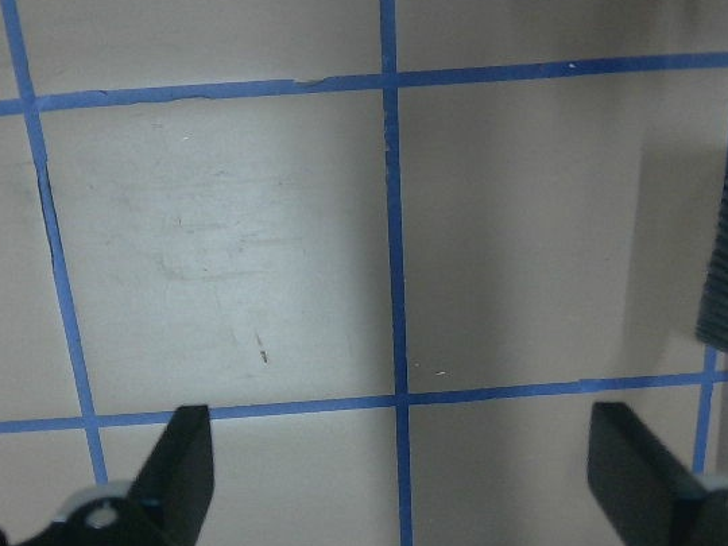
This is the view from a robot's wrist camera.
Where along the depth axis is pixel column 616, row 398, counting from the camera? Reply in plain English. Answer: Looking through the camera, pixel column 616, row 398 is about 49.7 cm away.
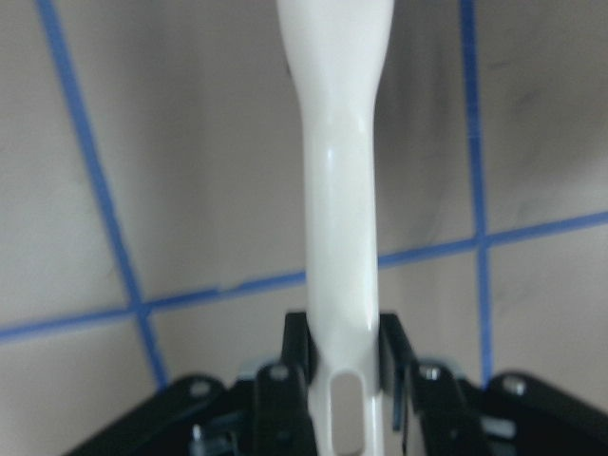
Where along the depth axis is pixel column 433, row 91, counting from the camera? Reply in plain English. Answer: Looking through the camera, pixel column 433, row 91 is about 27.9 cm away.
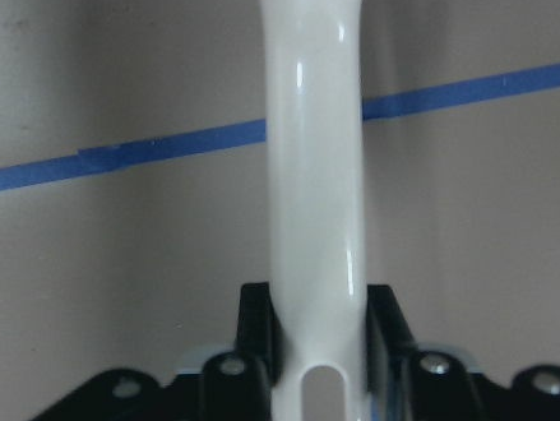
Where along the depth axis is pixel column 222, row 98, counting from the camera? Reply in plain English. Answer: Looking through the camera, pixel column 222, row 98 is about 23.2 cm away.
